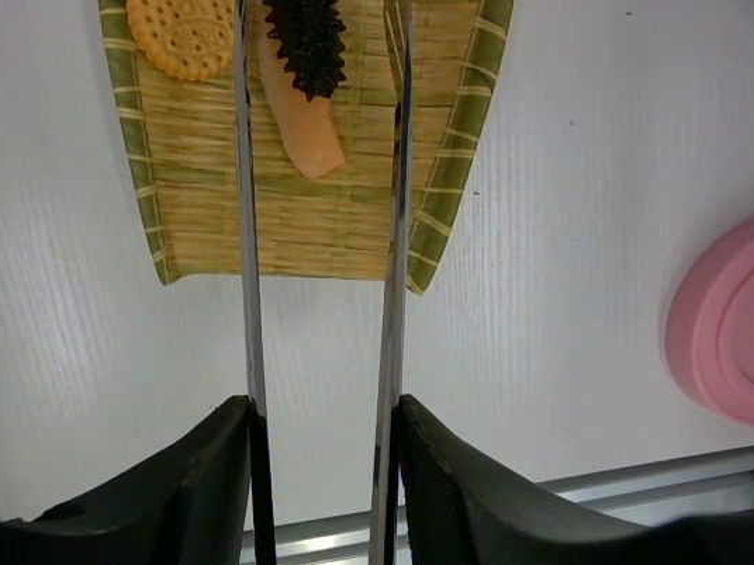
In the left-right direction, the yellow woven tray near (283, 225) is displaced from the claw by 18 mm left.
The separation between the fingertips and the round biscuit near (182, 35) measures 170 mm.
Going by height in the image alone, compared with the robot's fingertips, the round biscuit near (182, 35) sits higher.
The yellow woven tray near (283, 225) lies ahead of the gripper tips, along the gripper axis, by 123 mm.
